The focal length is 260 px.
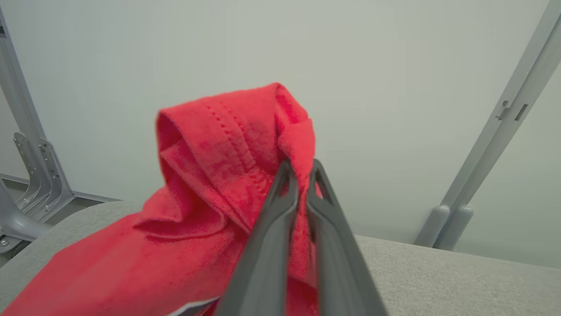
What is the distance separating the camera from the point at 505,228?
553mm

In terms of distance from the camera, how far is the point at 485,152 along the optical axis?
45.2cm

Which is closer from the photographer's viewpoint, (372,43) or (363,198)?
(372,43)

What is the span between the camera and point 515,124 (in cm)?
41.7

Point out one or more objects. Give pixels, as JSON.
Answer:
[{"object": "garment", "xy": [205, 192]}]

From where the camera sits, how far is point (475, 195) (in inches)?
19.99

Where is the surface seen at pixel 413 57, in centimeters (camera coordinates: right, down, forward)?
(18.8, -14.3, 34.9)

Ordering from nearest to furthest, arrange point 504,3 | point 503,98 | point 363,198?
point 504,3
point 503,98
point 363,198

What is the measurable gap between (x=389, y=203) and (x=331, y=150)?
0.196 metres

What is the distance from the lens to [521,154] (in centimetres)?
44.8

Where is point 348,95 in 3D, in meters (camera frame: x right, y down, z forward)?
(0.101, -0.094, 0.377)

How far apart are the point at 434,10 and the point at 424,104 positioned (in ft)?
0.447

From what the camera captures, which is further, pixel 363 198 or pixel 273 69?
pixel 363 198

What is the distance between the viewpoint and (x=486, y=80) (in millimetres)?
375

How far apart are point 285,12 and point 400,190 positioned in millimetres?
391

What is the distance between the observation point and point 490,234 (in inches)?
22.41

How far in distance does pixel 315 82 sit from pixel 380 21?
0.114 meters

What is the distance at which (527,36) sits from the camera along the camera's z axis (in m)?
0.336
